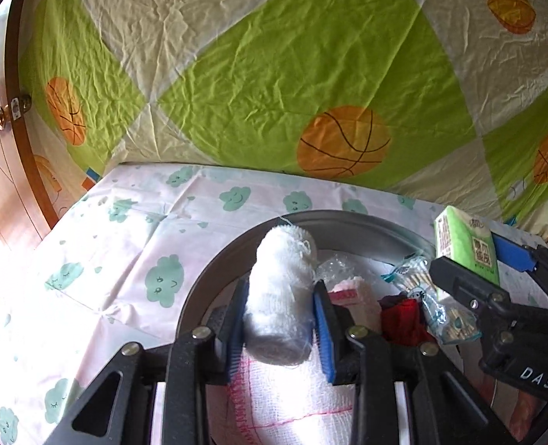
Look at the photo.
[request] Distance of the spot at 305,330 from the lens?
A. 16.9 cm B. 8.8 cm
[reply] B. 8.8 cm
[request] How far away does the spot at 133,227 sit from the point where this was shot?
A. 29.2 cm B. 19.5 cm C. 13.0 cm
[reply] A. 29.2 cm
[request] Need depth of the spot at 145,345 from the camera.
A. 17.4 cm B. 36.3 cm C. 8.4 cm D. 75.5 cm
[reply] A. 17.4 cm
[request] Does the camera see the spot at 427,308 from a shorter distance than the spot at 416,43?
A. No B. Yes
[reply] B. Yes
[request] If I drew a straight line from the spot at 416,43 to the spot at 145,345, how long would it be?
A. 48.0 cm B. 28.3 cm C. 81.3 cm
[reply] A. 48.0 cm
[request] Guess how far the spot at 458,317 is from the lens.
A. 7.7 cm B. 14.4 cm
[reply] B. 14.4 cm
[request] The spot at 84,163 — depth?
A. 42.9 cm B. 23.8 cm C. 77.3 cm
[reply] A. 42.9 cm
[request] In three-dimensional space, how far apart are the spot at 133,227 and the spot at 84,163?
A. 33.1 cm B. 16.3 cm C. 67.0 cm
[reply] A. 33.1 cm
